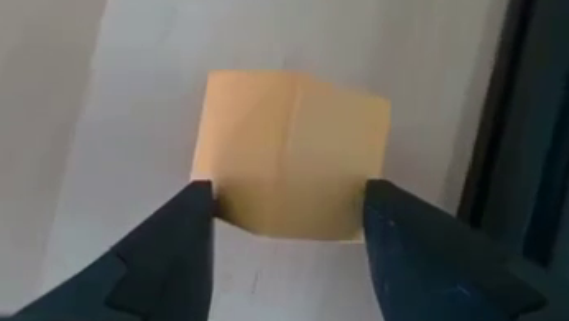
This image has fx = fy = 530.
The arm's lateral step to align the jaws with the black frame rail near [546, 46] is 6.3cm right.
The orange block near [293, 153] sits 1.6cm from the gripper's fingertips.
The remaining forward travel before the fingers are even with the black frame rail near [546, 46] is 2.6cm.
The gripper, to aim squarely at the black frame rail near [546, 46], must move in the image up.
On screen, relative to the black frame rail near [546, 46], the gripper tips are lower.
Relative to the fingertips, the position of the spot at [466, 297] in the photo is lower.
